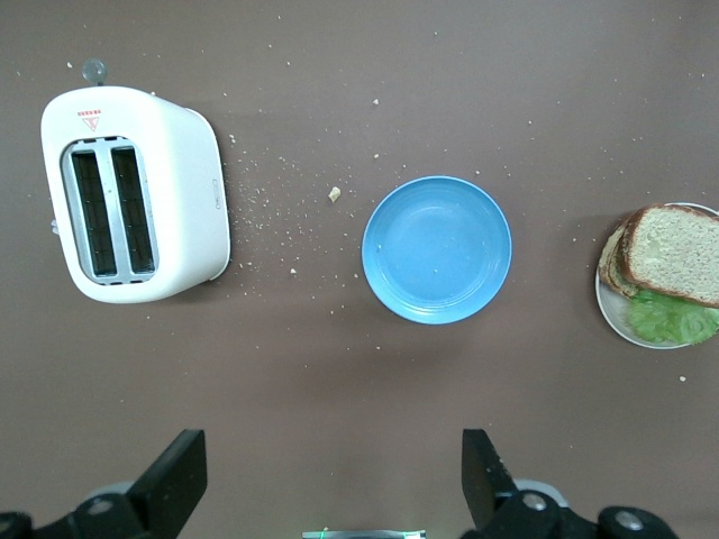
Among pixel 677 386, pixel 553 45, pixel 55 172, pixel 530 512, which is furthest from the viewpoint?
pixel 677 386

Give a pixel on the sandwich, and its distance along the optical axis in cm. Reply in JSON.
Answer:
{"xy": [672, 253], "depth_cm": 52.9}

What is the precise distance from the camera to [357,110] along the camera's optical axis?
1.879 feet

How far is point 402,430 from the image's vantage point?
65.1 centimetres

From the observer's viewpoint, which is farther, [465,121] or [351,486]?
[351,486]

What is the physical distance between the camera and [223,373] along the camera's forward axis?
645 millimetres

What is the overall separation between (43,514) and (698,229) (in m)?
1.04

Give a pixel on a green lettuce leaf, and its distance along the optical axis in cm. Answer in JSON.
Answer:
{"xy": [672, 319], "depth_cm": 56.6}

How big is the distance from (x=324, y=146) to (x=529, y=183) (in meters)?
0.28

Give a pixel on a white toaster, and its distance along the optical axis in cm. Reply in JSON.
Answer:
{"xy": [134, 194], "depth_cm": 45.6}

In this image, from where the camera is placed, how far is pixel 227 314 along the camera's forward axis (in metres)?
0.63

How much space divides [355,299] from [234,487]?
1.185ft

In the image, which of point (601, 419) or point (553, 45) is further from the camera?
point (601, 419)

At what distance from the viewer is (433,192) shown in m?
0.57

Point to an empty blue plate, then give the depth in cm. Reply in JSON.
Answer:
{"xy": [436, 249], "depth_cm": 59.5}

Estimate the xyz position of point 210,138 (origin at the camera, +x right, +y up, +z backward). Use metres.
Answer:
(-0.195, 0.173, -0.554)

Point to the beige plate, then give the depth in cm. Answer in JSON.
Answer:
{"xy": [615, 320], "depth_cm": 59.9}

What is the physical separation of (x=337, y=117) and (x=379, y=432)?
45.6cm

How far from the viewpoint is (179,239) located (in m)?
0.45

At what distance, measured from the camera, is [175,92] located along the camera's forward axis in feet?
1.89

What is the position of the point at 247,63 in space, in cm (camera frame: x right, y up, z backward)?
(-15.1, 27.7, -56.7)

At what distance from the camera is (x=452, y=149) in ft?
1.90
